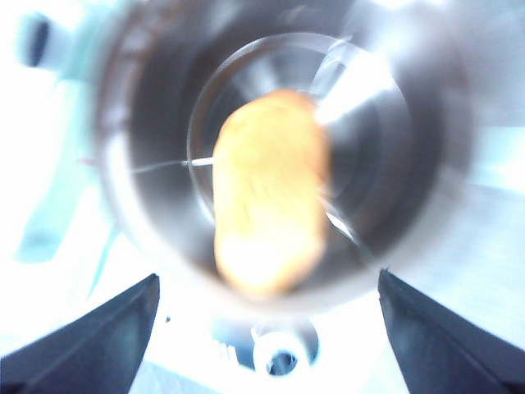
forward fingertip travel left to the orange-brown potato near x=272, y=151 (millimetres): 60
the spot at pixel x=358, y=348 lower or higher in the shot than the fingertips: lower
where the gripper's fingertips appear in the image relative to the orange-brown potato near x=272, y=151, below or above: below
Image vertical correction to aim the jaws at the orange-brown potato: up
